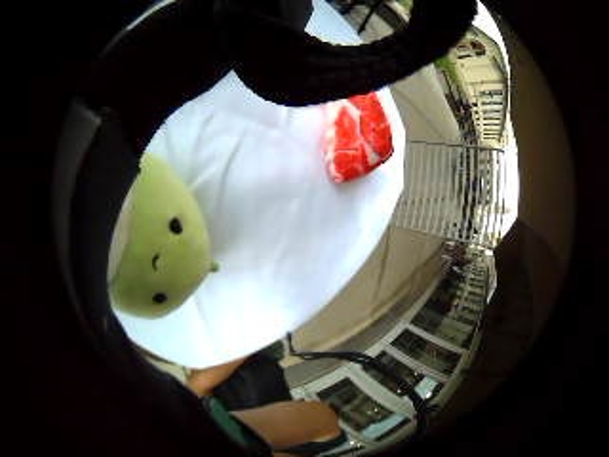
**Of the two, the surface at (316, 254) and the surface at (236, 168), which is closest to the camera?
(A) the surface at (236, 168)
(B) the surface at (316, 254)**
A

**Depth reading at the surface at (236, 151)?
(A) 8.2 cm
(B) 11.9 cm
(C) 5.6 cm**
B

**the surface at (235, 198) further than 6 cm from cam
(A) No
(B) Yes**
B

